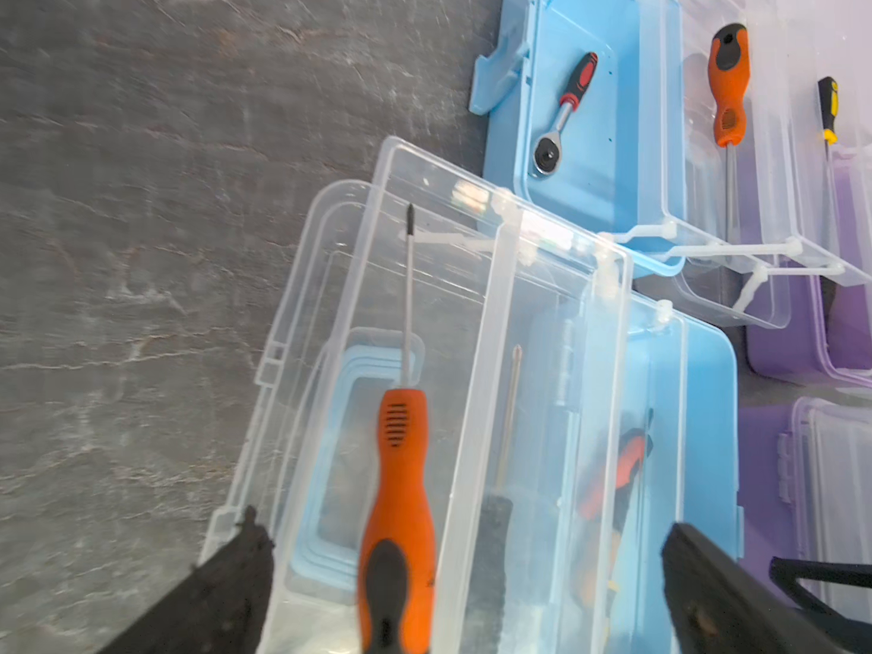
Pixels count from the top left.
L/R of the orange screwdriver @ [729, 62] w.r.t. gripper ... right
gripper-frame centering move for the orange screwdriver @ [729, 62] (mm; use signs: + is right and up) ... 229, 120
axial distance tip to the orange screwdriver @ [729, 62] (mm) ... 327
